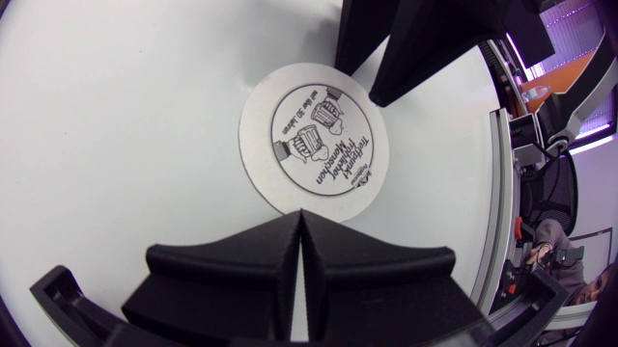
[request] is the spot at <406, 29> behind the spot at <203, 86> depth-wise
Reply YES or NO.
[reply] NO
